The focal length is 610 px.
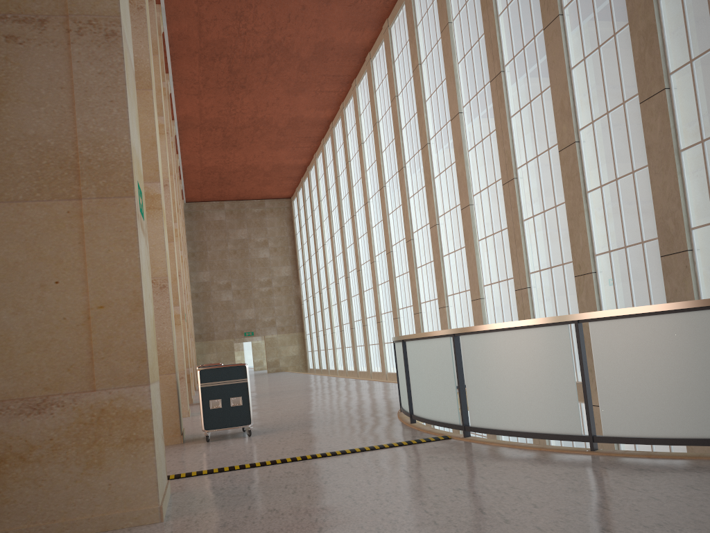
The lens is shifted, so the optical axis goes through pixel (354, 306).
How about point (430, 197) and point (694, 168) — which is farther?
point (430, 197)

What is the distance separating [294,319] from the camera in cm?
6144

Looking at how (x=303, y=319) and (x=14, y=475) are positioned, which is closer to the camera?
(x=14, y=475)

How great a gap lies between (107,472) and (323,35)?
28847 mm

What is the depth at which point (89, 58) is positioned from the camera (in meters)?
6.77

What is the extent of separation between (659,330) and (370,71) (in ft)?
95.3

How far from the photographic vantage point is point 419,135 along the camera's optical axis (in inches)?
1060

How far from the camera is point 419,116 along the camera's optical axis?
1056 inches

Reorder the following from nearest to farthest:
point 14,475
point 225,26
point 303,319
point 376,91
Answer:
point 14,475 → point 225,26 → point 376,91 → point 303,319

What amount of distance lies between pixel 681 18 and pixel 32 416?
547 inches

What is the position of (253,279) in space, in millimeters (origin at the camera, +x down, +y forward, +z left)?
(-2715, 60801, 10066)

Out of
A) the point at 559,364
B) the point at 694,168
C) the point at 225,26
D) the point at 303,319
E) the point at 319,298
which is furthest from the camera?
the point at 303,319

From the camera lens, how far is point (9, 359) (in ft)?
20.8

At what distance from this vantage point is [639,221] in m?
14.3

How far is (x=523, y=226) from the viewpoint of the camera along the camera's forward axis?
63.5 ft

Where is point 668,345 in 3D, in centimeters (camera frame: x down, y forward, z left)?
(45, 714, -365)

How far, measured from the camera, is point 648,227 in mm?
14120

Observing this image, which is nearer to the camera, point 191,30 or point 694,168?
point 694,168

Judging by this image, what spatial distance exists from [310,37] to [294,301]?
3360cm

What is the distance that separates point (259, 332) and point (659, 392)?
5484cm

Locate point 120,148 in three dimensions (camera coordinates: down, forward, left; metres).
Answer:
(-1.75, 6.77, 2.59)

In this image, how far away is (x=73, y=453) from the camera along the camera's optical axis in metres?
6.38

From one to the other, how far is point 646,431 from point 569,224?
10.5 meters
